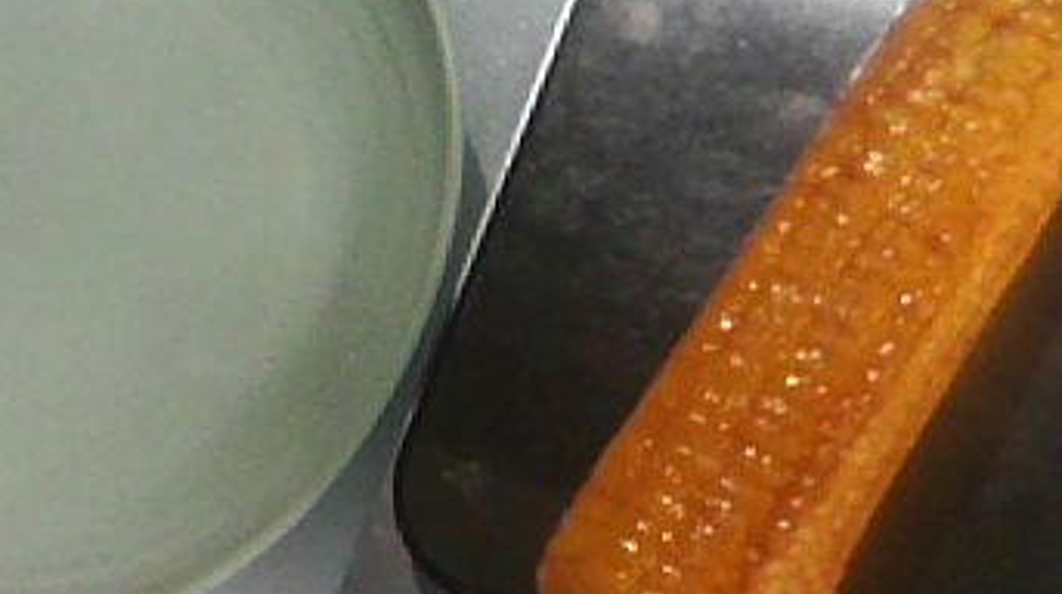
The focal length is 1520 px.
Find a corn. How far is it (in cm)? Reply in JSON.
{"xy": [692, 567], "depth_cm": 22.0}
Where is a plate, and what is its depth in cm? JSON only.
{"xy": [38, 184], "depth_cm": 34.5}
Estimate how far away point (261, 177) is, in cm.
32.8
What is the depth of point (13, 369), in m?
0.337
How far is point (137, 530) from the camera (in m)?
0.317
